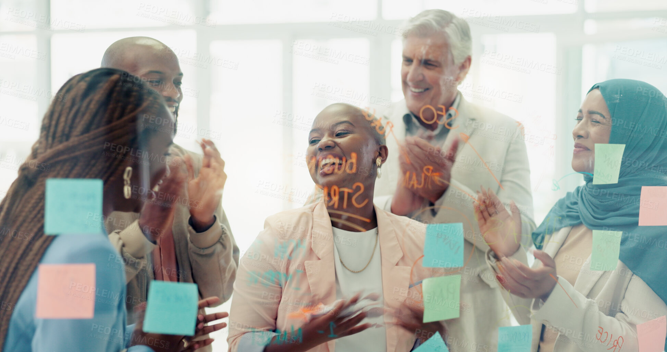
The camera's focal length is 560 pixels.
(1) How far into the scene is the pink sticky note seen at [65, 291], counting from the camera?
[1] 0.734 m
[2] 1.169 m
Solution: [1]
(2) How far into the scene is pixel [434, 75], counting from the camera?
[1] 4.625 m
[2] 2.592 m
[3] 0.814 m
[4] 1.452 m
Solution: [3]
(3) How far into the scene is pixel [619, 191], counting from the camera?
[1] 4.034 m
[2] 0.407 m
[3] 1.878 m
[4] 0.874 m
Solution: [4]
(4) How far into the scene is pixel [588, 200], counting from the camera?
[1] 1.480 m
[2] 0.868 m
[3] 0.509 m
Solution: [2]
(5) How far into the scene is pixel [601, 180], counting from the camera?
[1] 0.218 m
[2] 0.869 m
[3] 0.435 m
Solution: [2]
